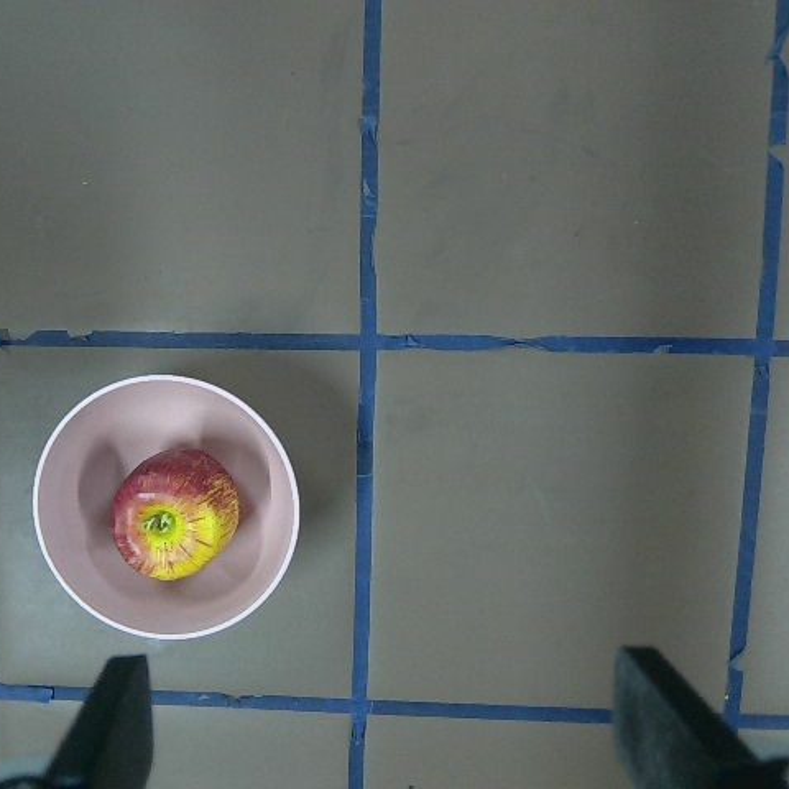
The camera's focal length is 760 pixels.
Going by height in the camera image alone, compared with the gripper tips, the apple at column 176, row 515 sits higher.
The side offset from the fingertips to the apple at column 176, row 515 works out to 3.6 in left.
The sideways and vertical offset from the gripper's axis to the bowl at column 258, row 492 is 2.1 in left and 1.3 in down.
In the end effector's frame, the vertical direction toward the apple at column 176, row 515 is down.
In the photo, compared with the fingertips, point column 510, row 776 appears lower.
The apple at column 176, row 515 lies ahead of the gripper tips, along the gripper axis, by 9.9 in.
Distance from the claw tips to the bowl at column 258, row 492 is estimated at 12.9 in.
